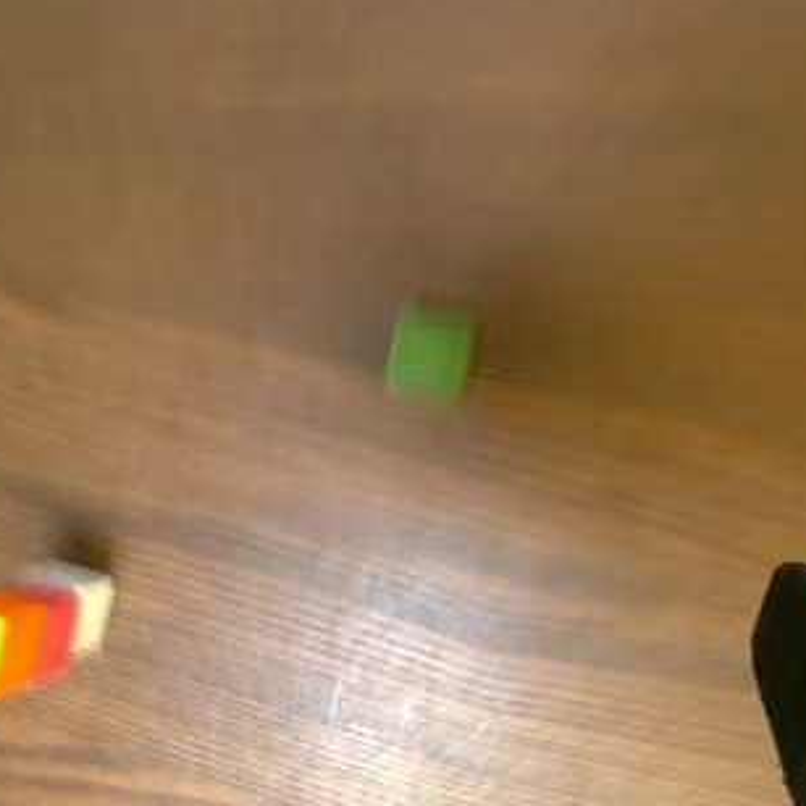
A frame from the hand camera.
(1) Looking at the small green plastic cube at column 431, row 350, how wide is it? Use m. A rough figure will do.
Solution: 0.03 m.
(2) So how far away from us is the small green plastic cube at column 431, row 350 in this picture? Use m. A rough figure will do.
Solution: 0.30 m.
